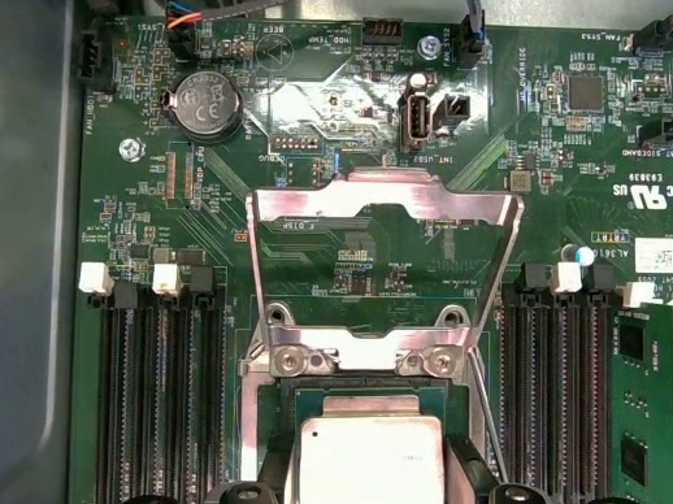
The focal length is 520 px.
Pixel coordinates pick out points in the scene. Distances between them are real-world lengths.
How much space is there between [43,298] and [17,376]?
0.023 metres

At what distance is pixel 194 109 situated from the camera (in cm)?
15.8

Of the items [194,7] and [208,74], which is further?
[194,7]

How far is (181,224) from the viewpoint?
0.163 metres

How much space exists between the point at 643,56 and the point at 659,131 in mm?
28

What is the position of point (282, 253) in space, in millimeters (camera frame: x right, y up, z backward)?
(-17, -1, -163)

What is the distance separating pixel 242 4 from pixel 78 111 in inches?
2.46

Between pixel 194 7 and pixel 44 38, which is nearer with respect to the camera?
pixel 44 38

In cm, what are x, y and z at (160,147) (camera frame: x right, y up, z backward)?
(-5.6, 3.3, -16.3)

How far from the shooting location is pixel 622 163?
0.166 m

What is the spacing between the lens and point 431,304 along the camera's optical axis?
164 millimetres

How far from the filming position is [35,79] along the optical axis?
0.141m

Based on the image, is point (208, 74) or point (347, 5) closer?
point (208, 74)

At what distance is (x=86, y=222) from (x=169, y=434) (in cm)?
7.1

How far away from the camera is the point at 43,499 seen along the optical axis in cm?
15.1

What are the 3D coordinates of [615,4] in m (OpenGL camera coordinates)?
(0.101, 0.090, -0.181)

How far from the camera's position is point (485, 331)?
163 mm

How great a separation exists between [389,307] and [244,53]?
0.307 feet

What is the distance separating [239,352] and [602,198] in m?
0.127

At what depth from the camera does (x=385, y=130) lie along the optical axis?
164 mm

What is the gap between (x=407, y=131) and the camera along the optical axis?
0.156m
